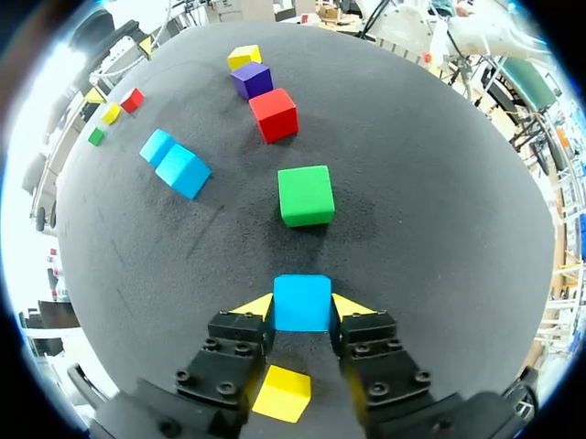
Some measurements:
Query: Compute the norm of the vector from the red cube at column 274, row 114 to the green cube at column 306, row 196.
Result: About 6.9 cm.
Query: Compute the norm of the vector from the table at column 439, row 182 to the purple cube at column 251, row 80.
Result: About 19.6 cm.
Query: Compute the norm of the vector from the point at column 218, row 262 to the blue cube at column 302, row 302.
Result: About 7.0 cm.
